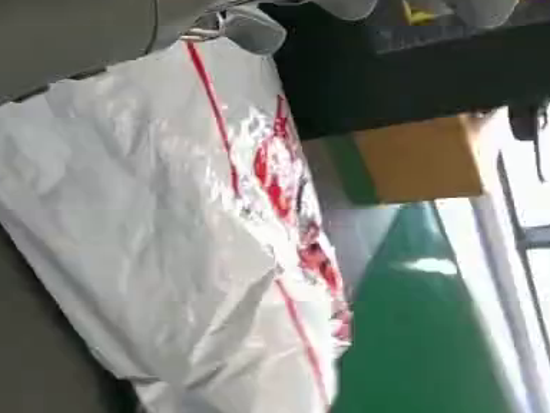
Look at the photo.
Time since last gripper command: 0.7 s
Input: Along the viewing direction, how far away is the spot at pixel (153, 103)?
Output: 25.1 cm
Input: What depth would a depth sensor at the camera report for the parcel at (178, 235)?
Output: 26.9 cm
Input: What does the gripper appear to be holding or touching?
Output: A white plastic bag with red markings
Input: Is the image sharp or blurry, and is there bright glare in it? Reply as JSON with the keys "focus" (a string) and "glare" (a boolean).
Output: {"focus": "blurry", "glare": true}
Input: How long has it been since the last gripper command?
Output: 0.7 s
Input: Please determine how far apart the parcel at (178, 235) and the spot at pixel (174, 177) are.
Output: 2.6 cm
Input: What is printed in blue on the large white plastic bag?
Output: The markings are red, not blue
